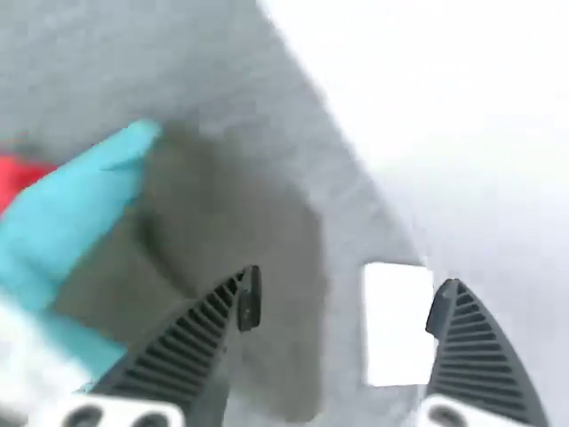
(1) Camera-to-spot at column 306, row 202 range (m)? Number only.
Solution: 0.336
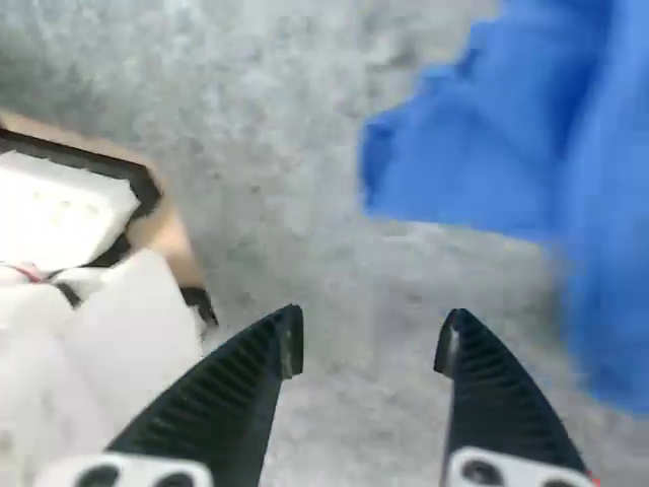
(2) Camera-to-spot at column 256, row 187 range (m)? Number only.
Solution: 0.162
